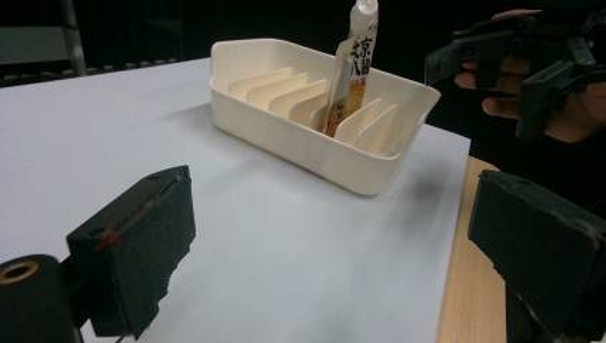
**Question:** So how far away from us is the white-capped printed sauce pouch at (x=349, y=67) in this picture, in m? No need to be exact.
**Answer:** Around 0.28 m.

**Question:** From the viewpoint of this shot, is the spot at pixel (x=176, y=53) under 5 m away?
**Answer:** yes

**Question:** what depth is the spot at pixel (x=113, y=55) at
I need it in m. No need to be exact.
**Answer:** Close to 2.11 m.

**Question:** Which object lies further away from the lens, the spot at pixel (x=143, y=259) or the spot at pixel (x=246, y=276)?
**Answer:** The spot at pixel (x=246, y=276), by depth.

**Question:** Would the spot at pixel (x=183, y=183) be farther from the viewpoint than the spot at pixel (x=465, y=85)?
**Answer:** no

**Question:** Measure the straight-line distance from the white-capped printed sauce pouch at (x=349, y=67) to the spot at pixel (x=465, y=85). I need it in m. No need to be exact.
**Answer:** Around 0.11 m.

